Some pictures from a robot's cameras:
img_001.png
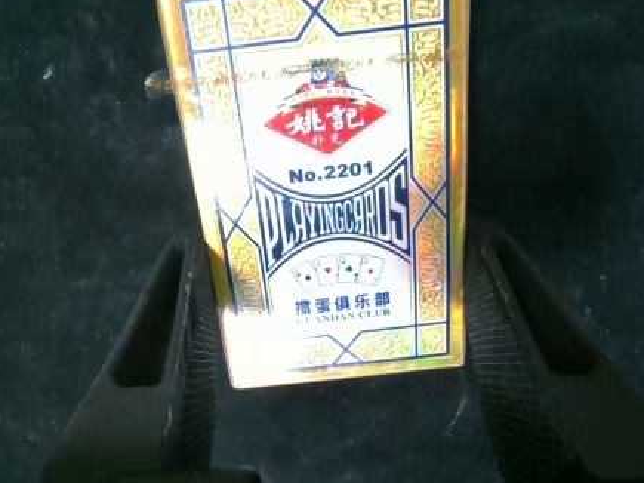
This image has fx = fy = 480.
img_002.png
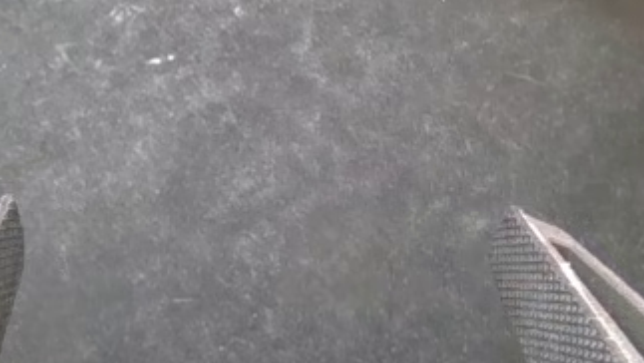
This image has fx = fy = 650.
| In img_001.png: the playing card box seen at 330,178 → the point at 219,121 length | 2.7 cm. |
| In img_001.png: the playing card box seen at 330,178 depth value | 10.6 cm. |
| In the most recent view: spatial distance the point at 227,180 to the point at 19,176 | 8.2 cm. |
